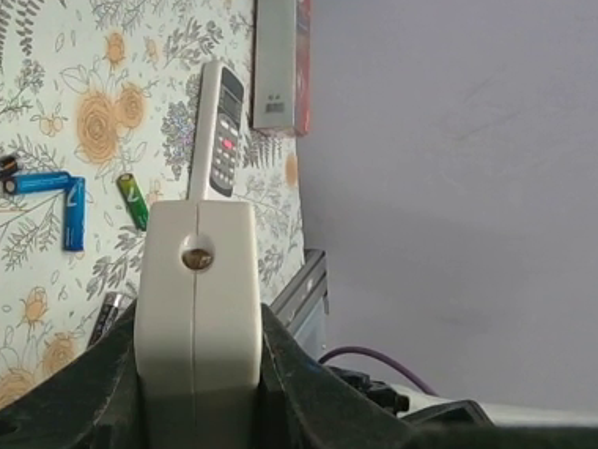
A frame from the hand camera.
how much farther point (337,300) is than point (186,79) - 350 mm
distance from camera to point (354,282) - 812 mm
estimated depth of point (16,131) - 303 mm
